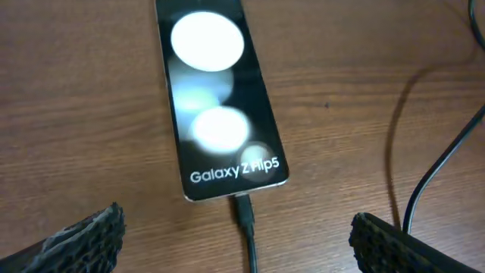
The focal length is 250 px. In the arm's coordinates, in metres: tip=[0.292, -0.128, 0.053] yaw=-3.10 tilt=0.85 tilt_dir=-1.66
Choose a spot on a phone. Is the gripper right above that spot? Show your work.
Phone: pixel (216, 98)
Spot straight below the gripper: (225, 229)
Offset right in the image: about -0.010 m
Offset up in the image: about 0.087 m
Image right, in the arm's axes = (cos(yaw), sin(yaw)) = (cos(-3.10), sin(-3.10)) = (-0.999, -0.042)
Image up, in the arm's axes = (-sin(yaw), cos(yaw)) = (0.042, -0.999)
Move = offset right * image right + offset up * image up = -0.010 * (-0.999, -0.042) + 0.087 * (0.042, -0.999) = (0.014, -0.086) m
Target = tip + move = (0.292, -0.128) + (0.014, -0.086) = (0.306, -0.214) m
Length of the move = sqrt(0.014^2 + (-0.086)^2) = 0.087 m
Lined up (within 0.02 m)? 0.087 >= 0.02, so no
